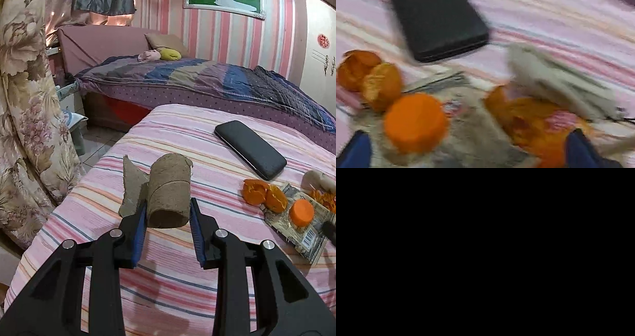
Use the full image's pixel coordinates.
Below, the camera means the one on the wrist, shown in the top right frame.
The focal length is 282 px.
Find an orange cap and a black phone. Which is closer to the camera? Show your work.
Orange cap: at (415, 122), depth ≈ 16.5 cm
Black phone: at (434, 12), depth ≈ 28.6 cm
Comparison: 16.5 < 28.6
Closer: orange cap
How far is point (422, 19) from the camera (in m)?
0.280
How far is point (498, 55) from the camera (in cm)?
25.9
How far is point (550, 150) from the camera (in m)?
0.144
